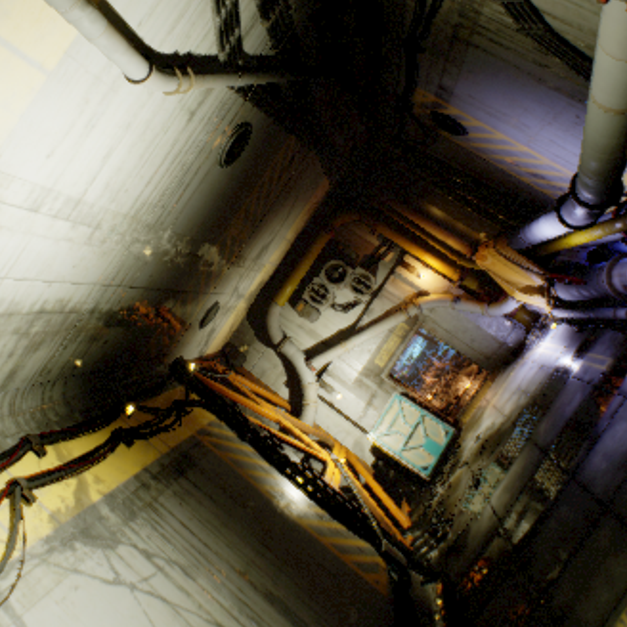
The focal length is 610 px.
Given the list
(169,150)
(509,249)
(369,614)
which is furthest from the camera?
(509,249)

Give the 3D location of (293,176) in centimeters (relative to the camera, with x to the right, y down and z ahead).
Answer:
(-52, -334, 1452)

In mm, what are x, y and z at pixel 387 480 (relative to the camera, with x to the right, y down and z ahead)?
(1988, 4742, 19964)

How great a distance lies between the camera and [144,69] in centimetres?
540

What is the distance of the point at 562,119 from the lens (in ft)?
32.0

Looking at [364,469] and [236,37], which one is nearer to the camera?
[236,37]

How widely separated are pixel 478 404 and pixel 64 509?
46.5 ft

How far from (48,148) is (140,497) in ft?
18.1

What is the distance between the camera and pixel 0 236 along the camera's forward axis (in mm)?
5587

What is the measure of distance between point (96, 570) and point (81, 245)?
3637mm

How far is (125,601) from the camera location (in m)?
7.04

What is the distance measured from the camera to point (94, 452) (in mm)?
9038

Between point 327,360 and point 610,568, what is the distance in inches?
462

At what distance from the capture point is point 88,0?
4.19 meters

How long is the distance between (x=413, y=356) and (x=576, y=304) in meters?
25.7

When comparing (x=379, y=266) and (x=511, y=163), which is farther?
(x=379, y=266)

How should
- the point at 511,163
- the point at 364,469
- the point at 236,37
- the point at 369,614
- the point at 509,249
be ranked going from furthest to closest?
the point at 364,469 → the point at 509,249 → the point at 511,163 → the point at 369,614 → the point at 236,37

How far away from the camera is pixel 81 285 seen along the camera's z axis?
793 cm

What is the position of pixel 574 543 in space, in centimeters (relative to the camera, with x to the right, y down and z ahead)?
(342, 298, 968)

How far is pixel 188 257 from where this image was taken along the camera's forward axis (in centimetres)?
1124

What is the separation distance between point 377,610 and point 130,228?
7.59 metres

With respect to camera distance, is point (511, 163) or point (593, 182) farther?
point (511, 163)

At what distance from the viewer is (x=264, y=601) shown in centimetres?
912
